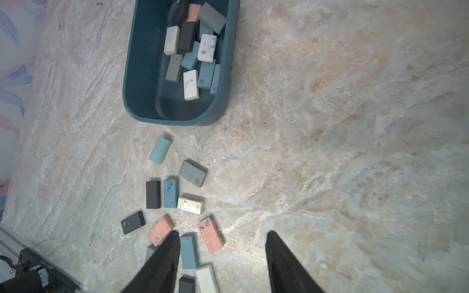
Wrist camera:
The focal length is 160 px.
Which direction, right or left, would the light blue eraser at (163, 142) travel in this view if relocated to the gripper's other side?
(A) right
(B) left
A
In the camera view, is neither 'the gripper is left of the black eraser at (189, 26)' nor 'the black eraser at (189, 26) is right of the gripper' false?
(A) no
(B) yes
A
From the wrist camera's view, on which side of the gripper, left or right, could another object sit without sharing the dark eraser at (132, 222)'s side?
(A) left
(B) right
B
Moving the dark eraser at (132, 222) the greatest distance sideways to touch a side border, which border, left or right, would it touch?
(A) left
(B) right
B
